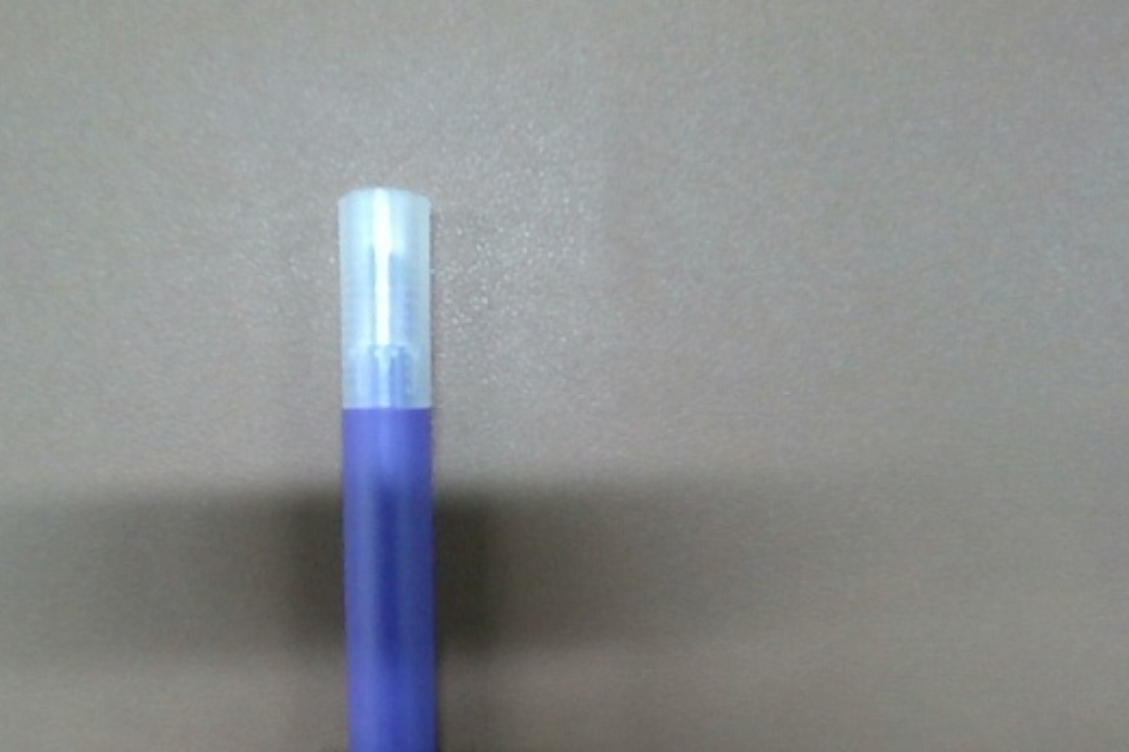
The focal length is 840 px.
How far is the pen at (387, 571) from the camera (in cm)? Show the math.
True span ≈ 1.4 cm
Endpoints: (346, 572), (433, 571)
Span in the image = √((433 − 346)² + (572 − 571)²) = 87 px
Distance = focal length × true span ÷ span in the image = 840 × 1.4 ÷ 87 = 13.5 cm
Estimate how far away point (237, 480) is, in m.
0.144
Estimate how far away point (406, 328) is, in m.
0.134
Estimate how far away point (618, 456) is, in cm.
14.5
